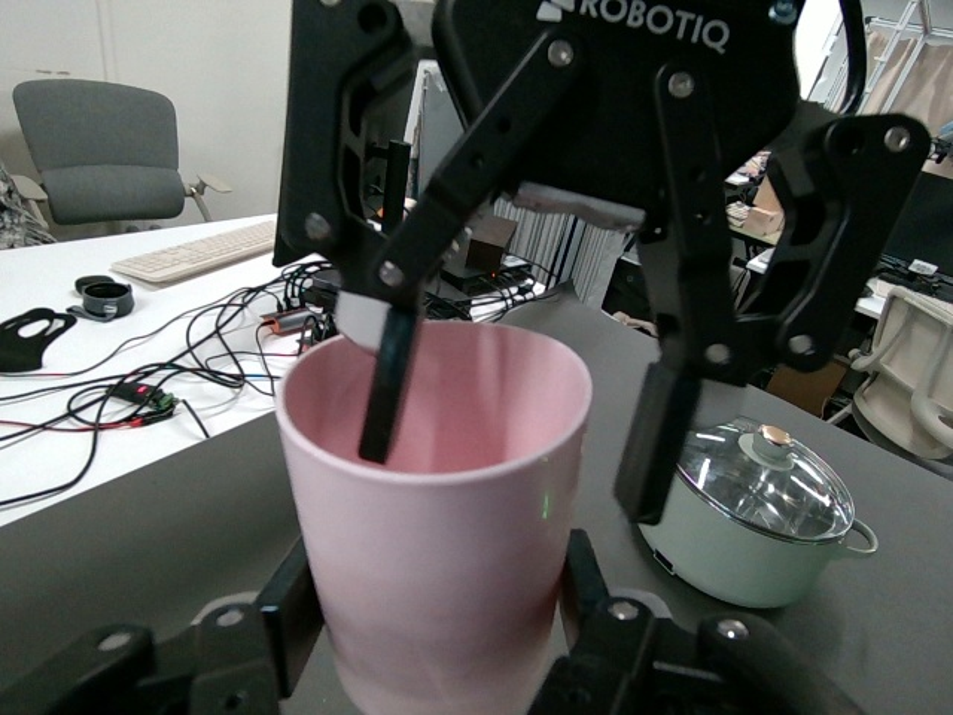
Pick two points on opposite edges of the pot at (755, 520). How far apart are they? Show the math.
Actual size ≈ 24.8 cm
Opposite edges: (664, 565), (827, 465)
Apparent size = √((827 − 664)² + (565 − 465)²) = 191 px
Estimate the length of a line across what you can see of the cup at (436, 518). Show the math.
Actual size ≈ 5.5 cm
Opposite edges: (300, 518), (569, 518)
Apparent size = 569 − 300 = 269 px
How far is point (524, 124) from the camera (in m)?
0.12
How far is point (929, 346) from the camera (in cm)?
165.0
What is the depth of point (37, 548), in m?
0.58
